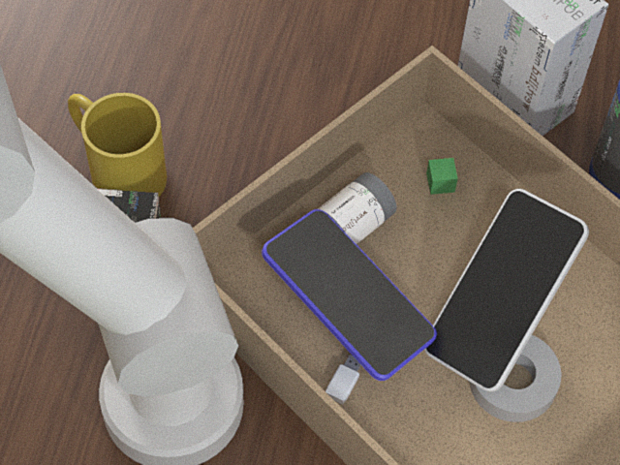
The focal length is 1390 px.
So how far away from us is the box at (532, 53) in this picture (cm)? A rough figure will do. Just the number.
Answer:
115
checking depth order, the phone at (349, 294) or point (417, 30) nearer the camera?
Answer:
phone at (349, 294)
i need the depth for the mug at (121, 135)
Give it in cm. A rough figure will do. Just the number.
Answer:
122
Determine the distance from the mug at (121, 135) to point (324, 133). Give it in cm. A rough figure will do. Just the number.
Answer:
18
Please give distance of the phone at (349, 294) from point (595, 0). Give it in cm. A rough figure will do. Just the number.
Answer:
32
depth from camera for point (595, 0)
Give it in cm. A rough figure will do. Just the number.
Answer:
114
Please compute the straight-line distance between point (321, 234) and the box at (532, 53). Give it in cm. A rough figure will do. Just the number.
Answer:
23
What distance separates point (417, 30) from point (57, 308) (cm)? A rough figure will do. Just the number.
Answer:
43
